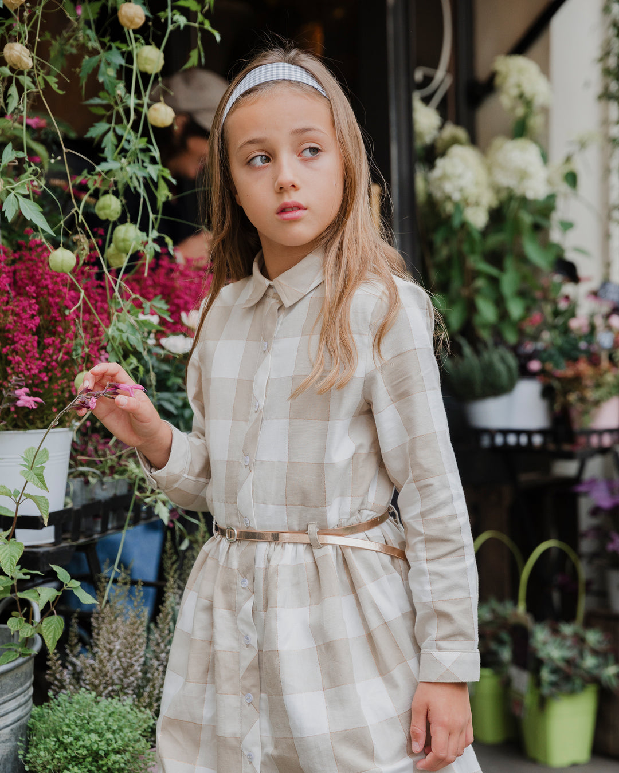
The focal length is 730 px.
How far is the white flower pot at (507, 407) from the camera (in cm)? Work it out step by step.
Endpoints: (464, 406), (549, 406)
True size ≈ 30.2 cm
Size in pixels = 549 − 464 = 85 px
Distance = focal length × true size / size in pixels = 730 × 30.2 / 85 = 259.4 cm
